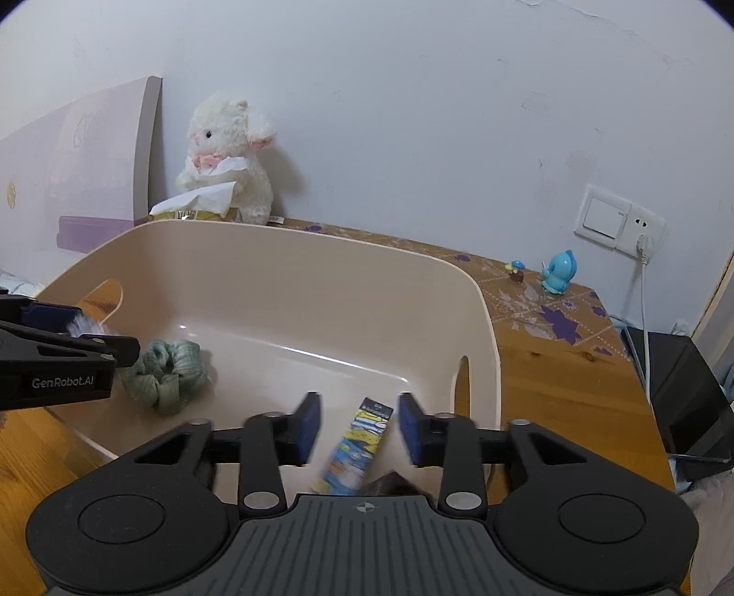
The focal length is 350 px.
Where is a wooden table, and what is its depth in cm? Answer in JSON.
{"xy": [573, 380], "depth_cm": 32.8}
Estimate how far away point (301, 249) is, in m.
0.264
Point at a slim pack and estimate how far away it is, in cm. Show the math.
Pixel: (355, 451)
Edges: (338, 442), (374, 459)
Span in the image = √((374 - 338)² + (459 - 442)²) = 40 px
Real span ≈ 2.6 cm
Depth = focal length · real span / span in the image = 350 · 2.6 / 40 = 22.8 cm
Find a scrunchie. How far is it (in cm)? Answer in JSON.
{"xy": [165, 374], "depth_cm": 25.6}
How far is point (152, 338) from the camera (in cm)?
30.0
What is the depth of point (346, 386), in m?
0.289
